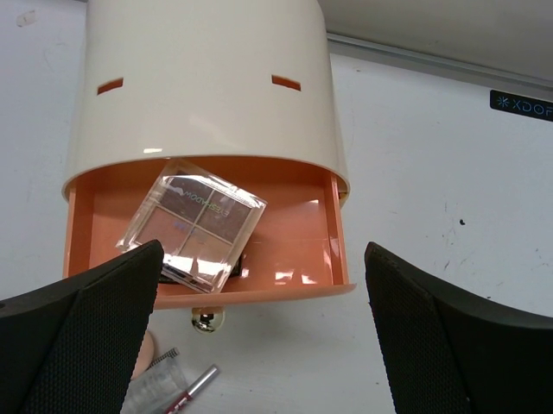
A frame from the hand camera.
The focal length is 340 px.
If I tell the robot to shift its gripper leftward in the camera frame, will that help it reach the palette?
=> yes
Suppose the picture is rotated 360 degrees. Which side of the gripper would the palette then be on, left or right?
=> left
